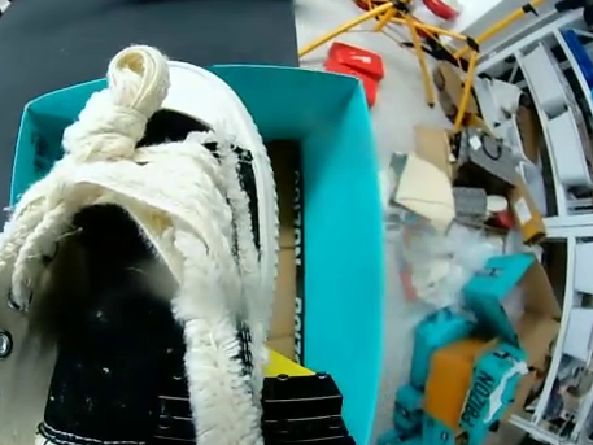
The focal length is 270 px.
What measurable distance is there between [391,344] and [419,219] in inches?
25.27

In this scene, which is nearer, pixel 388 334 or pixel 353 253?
pixel 353 253

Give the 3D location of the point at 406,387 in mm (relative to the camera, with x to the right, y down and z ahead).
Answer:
(659, 887, 1250)

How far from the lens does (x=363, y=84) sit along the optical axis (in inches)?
49.50

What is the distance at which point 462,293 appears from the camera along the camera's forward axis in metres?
1.145

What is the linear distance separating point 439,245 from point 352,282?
111.8cm

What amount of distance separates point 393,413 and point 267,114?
5.493 feet

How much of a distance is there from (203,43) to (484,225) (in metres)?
1.496

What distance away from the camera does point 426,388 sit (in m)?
1.061

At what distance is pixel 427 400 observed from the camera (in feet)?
3.363

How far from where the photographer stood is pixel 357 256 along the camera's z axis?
22.7 centimetres

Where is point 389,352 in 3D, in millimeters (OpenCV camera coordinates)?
(509, 651, 1256)

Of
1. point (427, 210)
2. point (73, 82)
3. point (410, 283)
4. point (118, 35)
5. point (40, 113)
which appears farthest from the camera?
point (410, 283)

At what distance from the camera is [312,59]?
1222mm

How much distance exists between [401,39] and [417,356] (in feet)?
6.243

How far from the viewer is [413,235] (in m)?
1.186

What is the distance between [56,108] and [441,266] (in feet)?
4.546

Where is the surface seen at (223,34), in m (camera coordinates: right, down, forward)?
(-0.099, -0.300, 0.347)

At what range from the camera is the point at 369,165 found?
21.2 cm

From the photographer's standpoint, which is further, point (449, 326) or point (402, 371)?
point (402, 371)

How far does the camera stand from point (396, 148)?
1.319 m

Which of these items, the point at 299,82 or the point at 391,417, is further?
the point at 391,417

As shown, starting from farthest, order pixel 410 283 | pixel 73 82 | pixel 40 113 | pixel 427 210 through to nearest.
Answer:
pixel 410 283 → pixel 427 210 → pixel 73 82 → pixel 40 113
